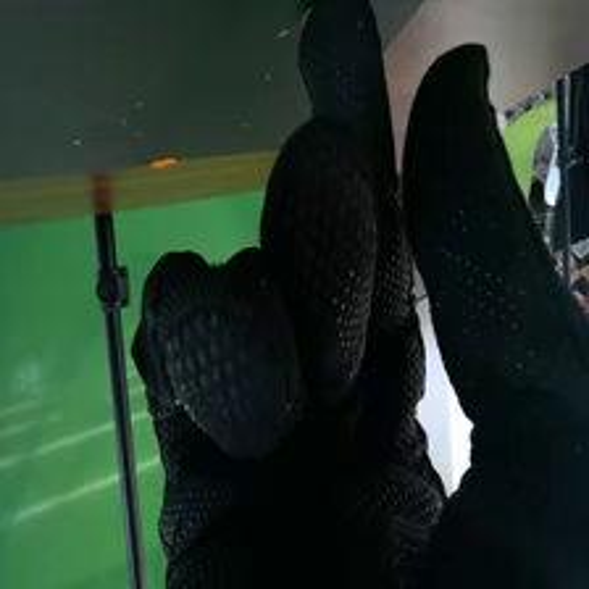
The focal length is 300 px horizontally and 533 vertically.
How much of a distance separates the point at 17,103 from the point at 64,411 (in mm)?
1033

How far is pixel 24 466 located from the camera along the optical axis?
3.026 ft

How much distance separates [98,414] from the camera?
1.009m

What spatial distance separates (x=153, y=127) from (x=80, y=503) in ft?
3.538

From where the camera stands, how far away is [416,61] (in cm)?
22.4

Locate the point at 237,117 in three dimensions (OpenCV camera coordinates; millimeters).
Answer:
(-47, -79, 236)

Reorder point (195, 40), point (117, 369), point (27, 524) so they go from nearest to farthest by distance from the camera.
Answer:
1. point (195, 40)
2. point (117, 369)
3. point (27, 524)

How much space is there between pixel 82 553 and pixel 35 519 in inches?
5.88

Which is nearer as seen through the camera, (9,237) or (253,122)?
(253,122)

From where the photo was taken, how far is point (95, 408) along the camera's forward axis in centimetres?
100.7

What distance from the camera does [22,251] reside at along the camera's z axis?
934 mm

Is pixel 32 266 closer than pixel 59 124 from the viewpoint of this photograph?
No

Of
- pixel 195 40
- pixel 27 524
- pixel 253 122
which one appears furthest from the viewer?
pixel 27 524

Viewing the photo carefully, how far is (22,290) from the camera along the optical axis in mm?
932

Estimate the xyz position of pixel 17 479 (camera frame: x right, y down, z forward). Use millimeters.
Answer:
(-867, 326, 913)

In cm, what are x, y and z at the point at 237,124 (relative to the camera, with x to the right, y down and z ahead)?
(-4.9, -7.8, 24.6)

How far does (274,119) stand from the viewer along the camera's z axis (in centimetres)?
25.0

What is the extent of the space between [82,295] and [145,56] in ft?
3.478

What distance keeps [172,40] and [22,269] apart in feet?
3.670

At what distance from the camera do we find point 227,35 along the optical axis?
0.161 meters

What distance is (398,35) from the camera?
19.5 centimetres

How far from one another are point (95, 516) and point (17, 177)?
3.288 ft

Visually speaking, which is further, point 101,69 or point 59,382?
point 59,382
